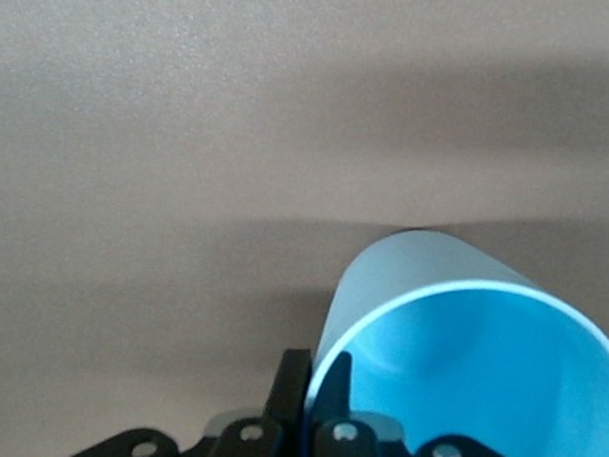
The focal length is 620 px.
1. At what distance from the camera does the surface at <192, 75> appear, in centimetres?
20 cm
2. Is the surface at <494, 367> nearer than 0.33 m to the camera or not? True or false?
true
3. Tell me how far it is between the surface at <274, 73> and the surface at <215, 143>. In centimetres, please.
3 cm
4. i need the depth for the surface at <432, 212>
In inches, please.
8 in
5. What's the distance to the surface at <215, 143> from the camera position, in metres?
0.21 m
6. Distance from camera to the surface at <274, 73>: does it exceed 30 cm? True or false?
false
